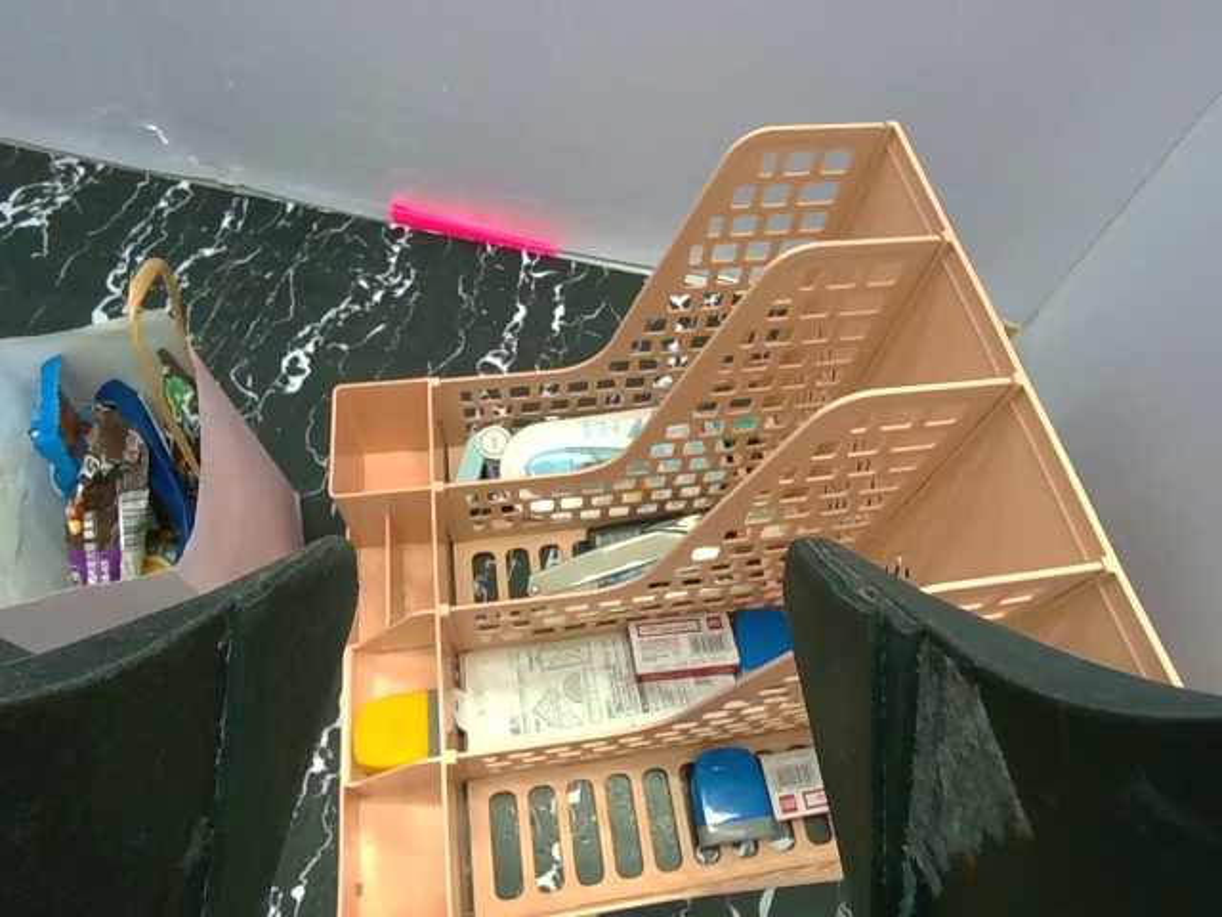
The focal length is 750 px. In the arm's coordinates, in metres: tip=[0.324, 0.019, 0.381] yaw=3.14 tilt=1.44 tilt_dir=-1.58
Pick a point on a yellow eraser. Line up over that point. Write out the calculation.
Yellow eraser: pixel (396, 725)
Going straight down, the gripper lands at: (560, 807)
Gap right in the image ≈ -0.095 m
Gap up in the image ≈ 0.037 m
Image right, in the arm's axes = (cos(yaw), sin(yaw)) = (cos(3.14), sin(3.14)) = (-1.000, 0.002)
Image up, in the arm's axes = (-sin(yaw), cos(yaw)) = (-0.002, -1.000)
Move = gap right × image right + gap up × image up = -0.095 × (-1.000, 0.002) + 0.037 × (-0.002, -1.000) = (0.095, -0.037) m
Goal = tip + move = (0.324, 0.019) + (0.095, -0.037) = (0.419, -0.018) m
Distance to move = √(0.095² + (-0.037)²) = 0.102 m
Lined up before moving (within 0.02 m)? 0.102 ≥ 0.02, so no
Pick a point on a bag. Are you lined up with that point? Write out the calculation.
Bag: pixel (249, 511)
Going straight down, the gripper lands at: (560, 807)
Gap right in the image ≈ -0.167 m
Gap up in the image ≈ 0.125 m
Image right, in the arm's axes = (cos(yaw), sin(yaw)) = (cos(3.14), sin(3.14)) = (-1.000, 0.002)
Image up, in the arm's axes = (-sin(yaw), cos(yaw)) = (-0.002, -1.000)
Move = gap right × image right + gap up × image up = -0.167 × (-1.000, 0.002) + 0.125 × (-0.002, -1.000) = (0.167, -0.125) m
Goal = tip + move = (0.324, 0.019) + (0.167, -0.125) = (0.491, -0.106) m
Distance to move = √(0.167² + (-0.125)²) = 0.209 m
Lined up (within 0.02 m)? 0.209 ≥ 0.02, so no
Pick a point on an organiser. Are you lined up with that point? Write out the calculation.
Organiser: pixel (854, 405)
Going straight down, the gripper lands at: (560, 807)
Gap right in the image ≈ 0.112 m
Gap up in the image ≈ 0.111 m
Image right, in the arm's axes = (cos(yaw), sin(yaw)) = (cos(3.14), sin(3.14)) = (-1.000, 0.002)
Image up, in the arm's axes = (-sin(yaw), cos(yaw)) = (-0.002, -1.000)
Move = gap right × image right + gap up × image up = 0.112 × (-1.000, 0.002) + 0.111 × (-0.002, -1.000) = (-0.112, -0.111) m
Goal = tip + move = (0.324, 0.019) + (-0.112, -0.111) = (0.212, -0.092) m
Distance to move = √((-0.112)² + (-0.111)²) = 0.158 m
Lined up (within 0.02 m)? 0.158 ≥ 0.02, so no
